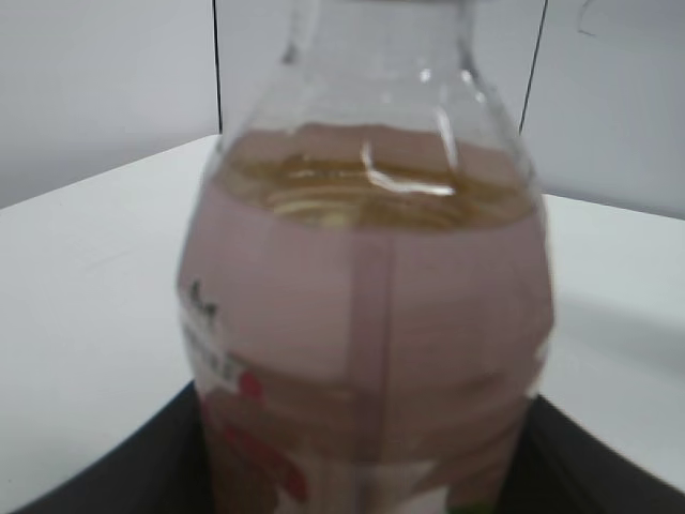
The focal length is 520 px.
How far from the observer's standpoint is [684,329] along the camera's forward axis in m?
0.33

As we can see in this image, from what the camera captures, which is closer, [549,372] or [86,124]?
[549,372]

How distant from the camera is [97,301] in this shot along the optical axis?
31.9 centimetres

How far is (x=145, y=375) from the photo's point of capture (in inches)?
10.46

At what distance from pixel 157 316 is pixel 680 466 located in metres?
0.27

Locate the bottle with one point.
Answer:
(369,290)

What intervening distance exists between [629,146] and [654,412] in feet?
0.96

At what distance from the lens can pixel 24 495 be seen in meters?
0.20

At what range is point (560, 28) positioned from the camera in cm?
46.2

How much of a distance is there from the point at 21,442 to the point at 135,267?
0.15m

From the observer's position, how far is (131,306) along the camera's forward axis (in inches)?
12.44

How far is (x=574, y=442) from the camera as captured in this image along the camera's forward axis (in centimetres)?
8.3

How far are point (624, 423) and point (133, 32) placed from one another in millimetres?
549

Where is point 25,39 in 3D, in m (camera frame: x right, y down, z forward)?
(-0.275, -0.174, 0.460)

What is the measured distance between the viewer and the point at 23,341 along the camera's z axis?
281 mm

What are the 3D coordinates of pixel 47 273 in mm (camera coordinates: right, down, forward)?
(-190, 22, 343)

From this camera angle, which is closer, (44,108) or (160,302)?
(160,302)

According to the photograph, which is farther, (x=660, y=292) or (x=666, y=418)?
(x=660, y=292)
